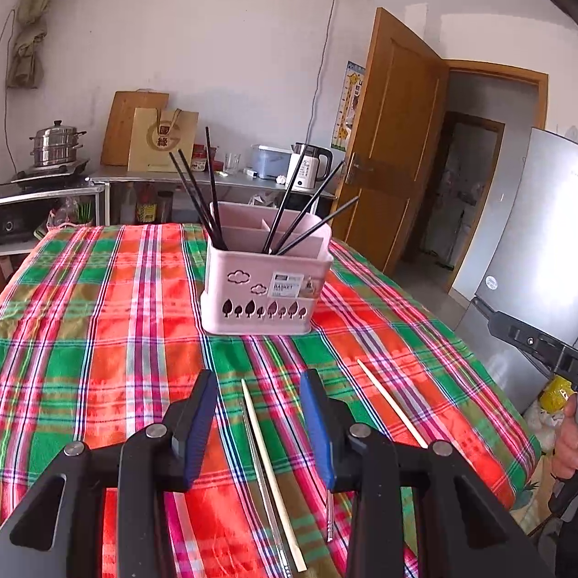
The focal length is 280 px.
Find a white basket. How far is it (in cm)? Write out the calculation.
Location: (254, 292)
Opposite edges: (206, 265), (324, 281)
Size in the image = √((324 - 206)² + (281 - 265)²) = 119 px
True size ≈ 14.2 cm
Distance from the camera = focal length · true size / size in the image = 280 · 14.2 / 119 = 33.4 cm
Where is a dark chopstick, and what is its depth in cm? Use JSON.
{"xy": [282, 251], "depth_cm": 32.0}
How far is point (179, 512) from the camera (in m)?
0.162
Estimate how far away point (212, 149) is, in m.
1.445
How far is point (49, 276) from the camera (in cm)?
36.5
